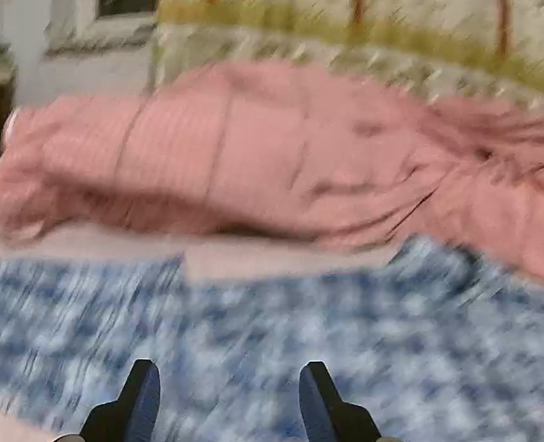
Query: I wonder if the heaped pink blanket at pixel 260,162 is further away from the camera than the blurred blue checked garment at pixel 292,354.
Result: yep
Query: Need to know how much deeper the surface at 138,243 is than the surface at 528,383.
Result: 19.3 cm
Query: How far back from the surface at 159,188 is the surface at 457,124 along the optical axis?
Result: 28.3 cm
Query: depth check: the surface at 95,12 vs the surface at 166,89, which is farther
Result: the surface at 95,12
Query: Is the surface at 421,243 less than 20 cm from the camera?
Result: nope
